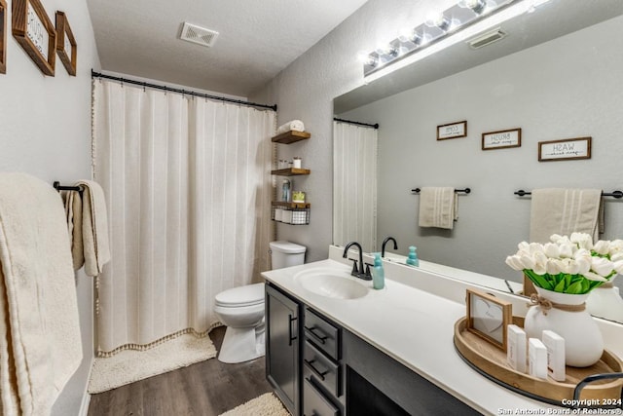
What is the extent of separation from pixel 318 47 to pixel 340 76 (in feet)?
1.34

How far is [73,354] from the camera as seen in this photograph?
64 cm

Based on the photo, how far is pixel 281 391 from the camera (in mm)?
1594

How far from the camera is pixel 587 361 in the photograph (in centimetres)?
73

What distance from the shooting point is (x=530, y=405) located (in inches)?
25.8

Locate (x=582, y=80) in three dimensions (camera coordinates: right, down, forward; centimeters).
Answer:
(88, -41, 91)

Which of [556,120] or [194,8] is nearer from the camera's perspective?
[556,120]

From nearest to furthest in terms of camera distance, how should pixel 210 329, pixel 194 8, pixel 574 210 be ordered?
1. pixel 574 210
2. pixel 194 8
3. pixel 210 329

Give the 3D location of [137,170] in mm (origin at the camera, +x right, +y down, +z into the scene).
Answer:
(-1352, -288, 2189)

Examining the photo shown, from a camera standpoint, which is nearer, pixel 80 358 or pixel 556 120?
pixel 80 358

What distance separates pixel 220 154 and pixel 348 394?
206 centimetres

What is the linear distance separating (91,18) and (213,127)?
39.4 inches

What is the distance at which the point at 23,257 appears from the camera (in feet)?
1.50

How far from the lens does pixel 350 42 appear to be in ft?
6.09

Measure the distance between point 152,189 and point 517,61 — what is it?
2.38 metres

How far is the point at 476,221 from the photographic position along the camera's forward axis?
1210mm

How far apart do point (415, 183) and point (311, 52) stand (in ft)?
4.72

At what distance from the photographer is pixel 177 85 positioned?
118 inches

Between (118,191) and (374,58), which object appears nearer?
(374,58)

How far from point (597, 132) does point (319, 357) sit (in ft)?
4.26

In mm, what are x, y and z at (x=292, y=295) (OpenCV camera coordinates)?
(-97, 448, 1438)

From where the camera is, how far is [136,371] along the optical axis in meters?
1.99

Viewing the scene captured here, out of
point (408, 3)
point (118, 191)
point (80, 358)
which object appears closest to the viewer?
point (80, 358)
